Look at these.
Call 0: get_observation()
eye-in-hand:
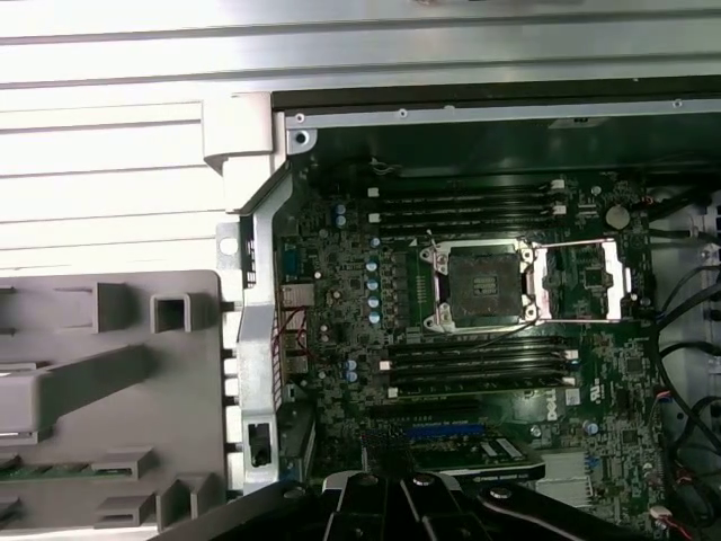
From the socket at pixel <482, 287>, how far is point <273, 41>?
The estimated distance from point <273, 41> to the socket at pixel <482, 287> is 27.6 cm.
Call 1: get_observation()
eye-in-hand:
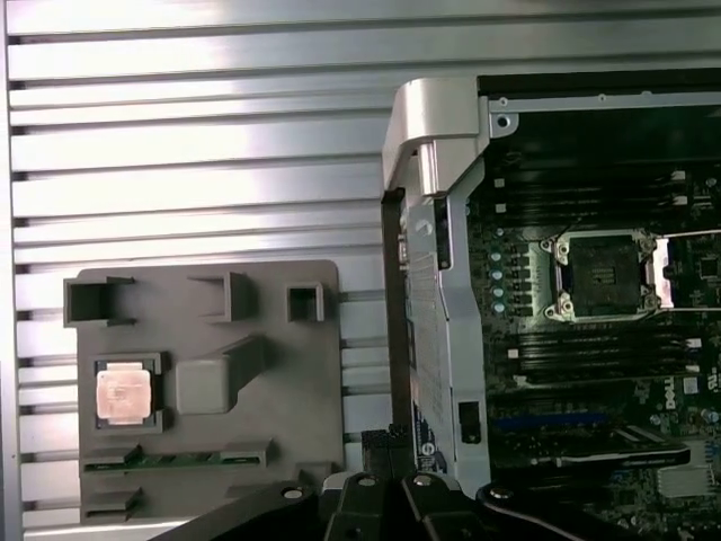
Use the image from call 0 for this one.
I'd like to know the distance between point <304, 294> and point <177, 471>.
Point <304, 294> and point <177, 471> sit about 19.0 cm from each other.
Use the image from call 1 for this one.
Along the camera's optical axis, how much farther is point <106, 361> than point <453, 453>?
The depth gap between point <453, 453> and the farther point <106, 361> is 14.4 cm.
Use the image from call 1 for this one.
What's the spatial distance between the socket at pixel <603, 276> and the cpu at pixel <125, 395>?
distance from the socket at pixel <603, 276> to the cpu at pixel <125, 395> is roughly 39.9 cm
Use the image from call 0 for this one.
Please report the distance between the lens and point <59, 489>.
The camera sees point <59, 489> at a depth of 36.5 cm.
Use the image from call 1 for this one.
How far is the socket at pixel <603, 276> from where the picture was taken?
Along the camera's viewing axis, the socket at pixel <603, 276> is 36.5 cm out.
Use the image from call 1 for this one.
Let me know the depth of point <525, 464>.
Seen from the camera, point <525, 464> lies at a depth of 29.4 cm.
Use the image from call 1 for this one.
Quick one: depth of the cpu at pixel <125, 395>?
The estimated depth of the cpu at pixel <125, 395> from the camera is 35.5 cm.
